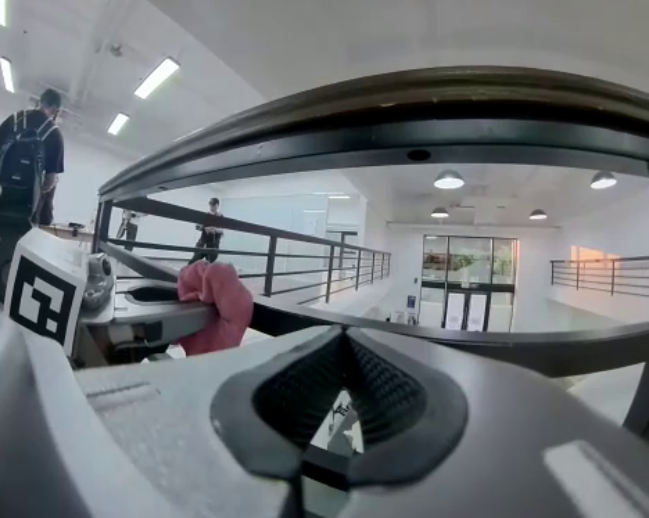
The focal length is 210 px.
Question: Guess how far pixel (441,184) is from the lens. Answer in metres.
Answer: Roughly 2.901m

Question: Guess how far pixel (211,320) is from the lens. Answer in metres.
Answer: Roughly 0.199m

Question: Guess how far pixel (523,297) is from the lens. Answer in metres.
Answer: Roughly 4.995m

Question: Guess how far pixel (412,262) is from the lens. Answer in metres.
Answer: Roughly 6.543m

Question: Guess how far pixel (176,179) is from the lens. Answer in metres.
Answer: Roughly 0.298m

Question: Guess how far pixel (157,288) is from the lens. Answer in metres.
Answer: Roughly 0.203m

